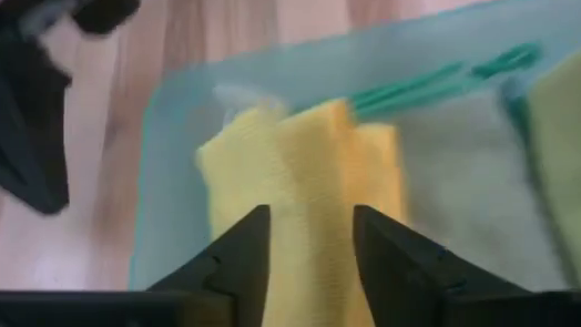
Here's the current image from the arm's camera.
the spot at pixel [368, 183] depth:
5.7 inches.
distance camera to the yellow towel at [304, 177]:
5.5 inches.
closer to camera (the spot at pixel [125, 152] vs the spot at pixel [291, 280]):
The spot at pixel [291, 280].
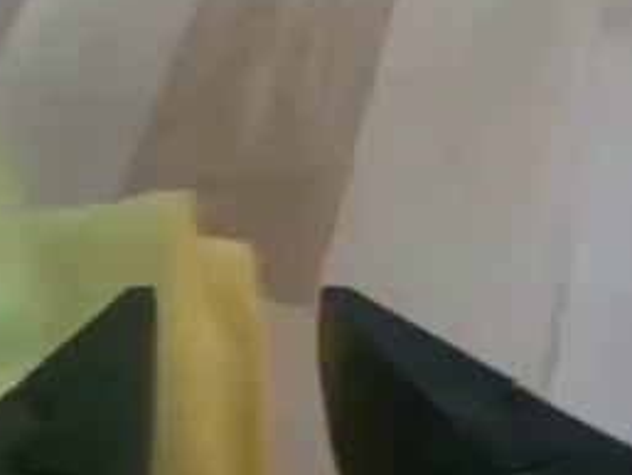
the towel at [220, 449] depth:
5.6 inches.
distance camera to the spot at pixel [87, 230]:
6.3 inches.
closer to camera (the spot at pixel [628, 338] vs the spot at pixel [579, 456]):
The spot at pixel [579, 456].
